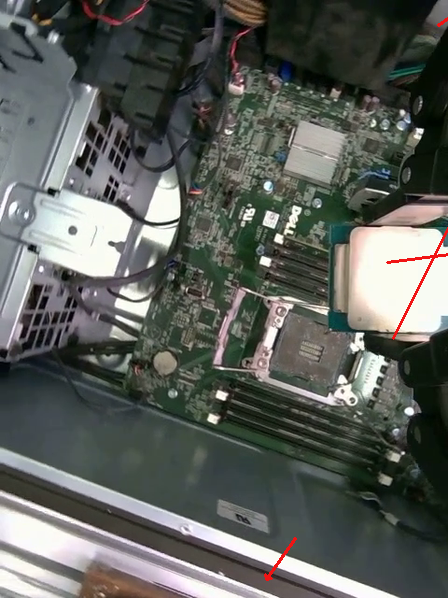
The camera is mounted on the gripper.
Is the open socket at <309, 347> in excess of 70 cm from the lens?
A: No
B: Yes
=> A: No
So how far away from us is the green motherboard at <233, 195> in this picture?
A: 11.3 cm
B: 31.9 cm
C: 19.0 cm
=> B: 31.9 cm
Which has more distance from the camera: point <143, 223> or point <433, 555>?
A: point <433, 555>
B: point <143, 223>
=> B: point <143, 223>
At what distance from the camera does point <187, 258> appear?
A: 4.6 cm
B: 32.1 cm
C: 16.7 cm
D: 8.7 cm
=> B: 32.1 cm
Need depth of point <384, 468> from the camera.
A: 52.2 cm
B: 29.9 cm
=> B: 29.9 cm
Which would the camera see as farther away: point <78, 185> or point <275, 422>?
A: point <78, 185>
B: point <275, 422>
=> B: point <275, 422>
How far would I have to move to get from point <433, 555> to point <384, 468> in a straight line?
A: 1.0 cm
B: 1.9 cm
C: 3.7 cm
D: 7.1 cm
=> D: 7.1 cm
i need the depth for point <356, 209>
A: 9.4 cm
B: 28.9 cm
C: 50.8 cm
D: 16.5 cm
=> B: 28.9 cm
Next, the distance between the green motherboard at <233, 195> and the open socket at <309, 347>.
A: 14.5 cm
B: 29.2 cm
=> A: 14.5 cm
